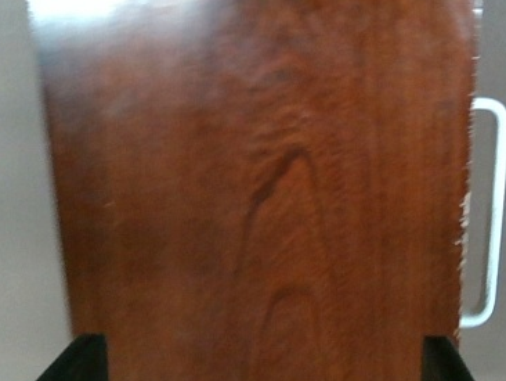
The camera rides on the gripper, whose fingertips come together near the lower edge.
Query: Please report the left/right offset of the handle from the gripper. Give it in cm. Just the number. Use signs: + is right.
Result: 20.8
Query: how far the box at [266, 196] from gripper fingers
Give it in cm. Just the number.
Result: 16.6
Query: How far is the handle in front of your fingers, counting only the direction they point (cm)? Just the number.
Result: 36.3
